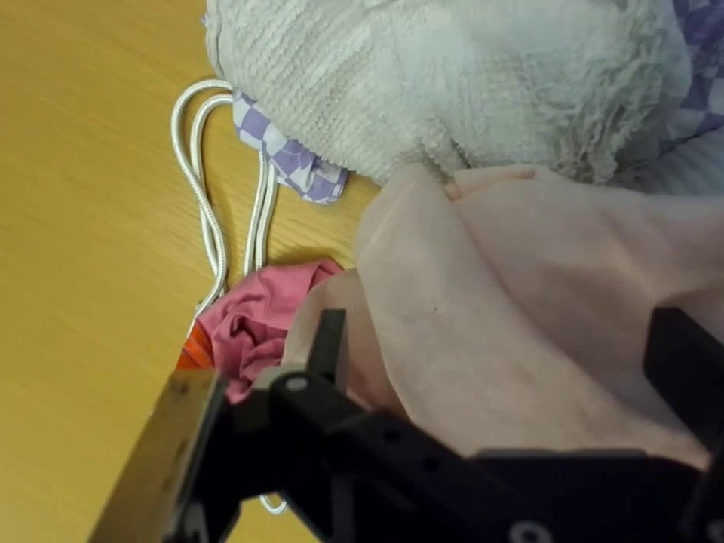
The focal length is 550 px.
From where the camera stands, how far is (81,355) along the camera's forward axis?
487mm

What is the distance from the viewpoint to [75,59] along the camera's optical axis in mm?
394

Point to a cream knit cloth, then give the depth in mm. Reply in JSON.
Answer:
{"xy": [447, 90], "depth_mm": 217}

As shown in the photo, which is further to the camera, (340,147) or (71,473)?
(71,473)

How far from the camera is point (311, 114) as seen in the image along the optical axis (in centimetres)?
28.5

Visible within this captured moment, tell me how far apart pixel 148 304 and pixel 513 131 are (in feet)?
1.096

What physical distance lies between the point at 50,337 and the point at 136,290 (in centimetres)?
11.1

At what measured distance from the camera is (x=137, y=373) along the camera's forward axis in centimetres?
47.2

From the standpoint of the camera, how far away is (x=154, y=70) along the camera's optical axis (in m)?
0.376

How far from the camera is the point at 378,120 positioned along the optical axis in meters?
0.269

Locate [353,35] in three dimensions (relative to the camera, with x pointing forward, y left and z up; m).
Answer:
(0.243, 0.003, 0.104)

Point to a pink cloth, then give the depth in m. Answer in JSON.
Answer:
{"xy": [259, 316], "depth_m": 0.369}

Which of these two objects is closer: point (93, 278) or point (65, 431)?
point (93, 278)

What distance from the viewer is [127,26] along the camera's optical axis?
373mm

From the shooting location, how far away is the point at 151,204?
411mm

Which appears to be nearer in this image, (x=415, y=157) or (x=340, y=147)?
(x=415, y=157)

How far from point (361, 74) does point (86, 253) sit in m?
0.295

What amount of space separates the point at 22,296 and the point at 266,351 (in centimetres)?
24.9

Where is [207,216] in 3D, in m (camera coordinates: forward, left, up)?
(0.388, 0.105, 0.038)
